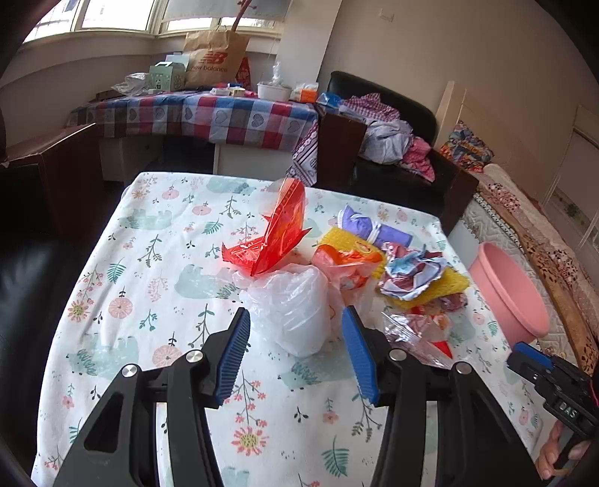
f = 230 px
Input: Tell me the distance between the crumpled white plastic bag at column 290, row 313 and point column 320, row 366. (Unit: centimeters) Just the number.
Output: 5.7
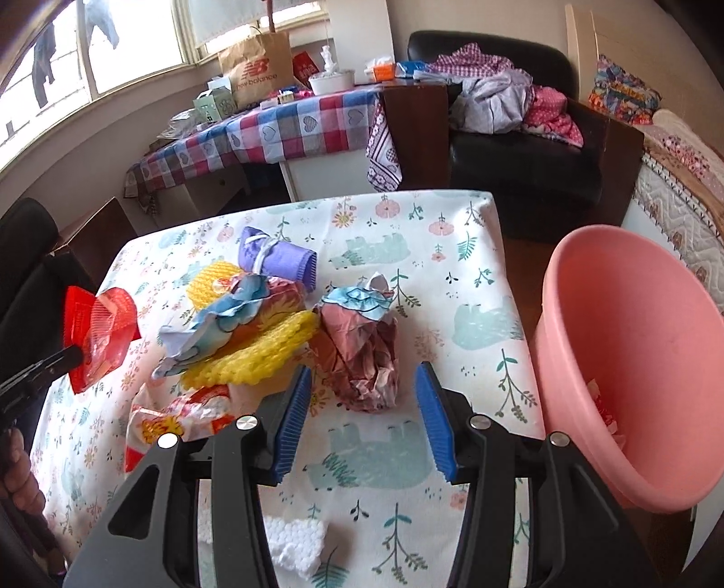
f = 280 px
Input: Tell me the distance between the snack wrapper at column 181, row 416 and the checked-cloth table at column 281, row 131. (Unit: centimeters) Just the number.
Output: 93.7
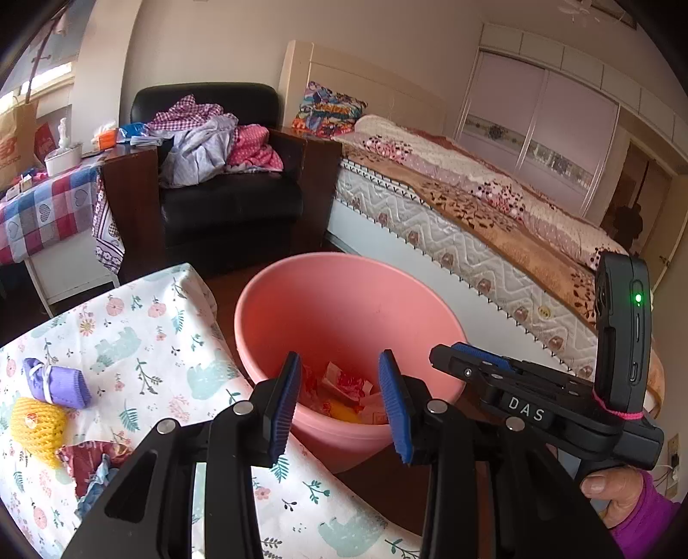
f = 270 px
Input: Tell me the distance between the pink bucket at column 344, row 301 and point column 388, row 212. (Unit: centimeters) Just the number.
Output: 72.1
